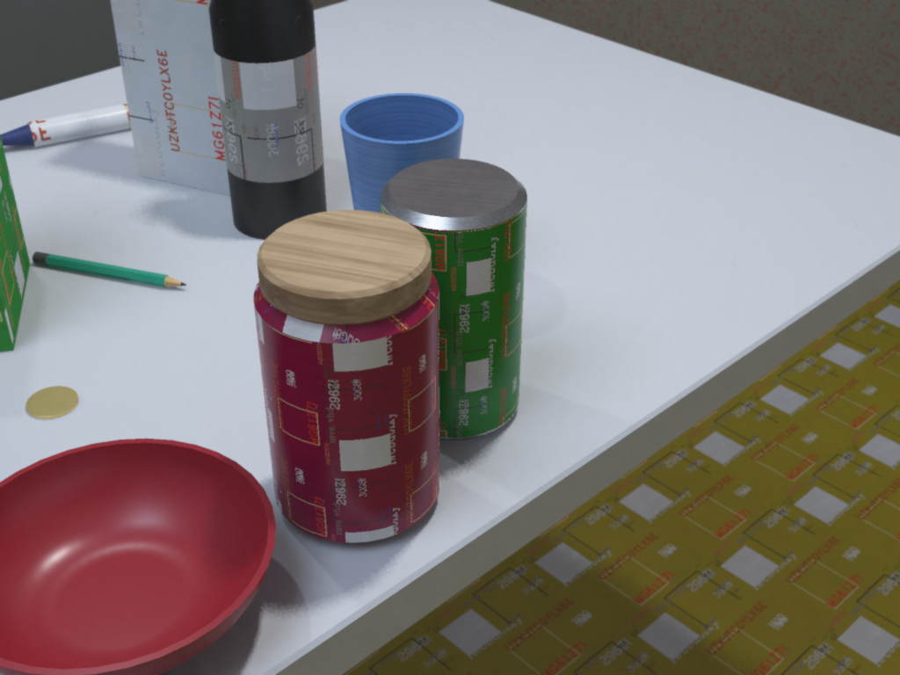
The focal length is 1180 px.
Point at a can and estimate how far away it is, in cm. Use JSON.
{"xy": [470, 283], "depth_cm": 51.8}
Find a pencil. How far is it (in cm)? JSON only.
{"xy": [105, 270], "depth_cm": 69.4}
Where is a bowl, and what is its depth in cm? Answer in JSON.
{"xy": [127, 556], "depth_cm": 50.1}
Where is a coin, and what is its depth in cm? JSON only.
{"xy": [52, 402], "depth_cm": 59.3}
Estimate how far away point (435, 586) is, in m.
0.51
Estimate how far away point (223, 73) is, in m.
0.68
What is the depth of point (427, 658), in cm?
157.1
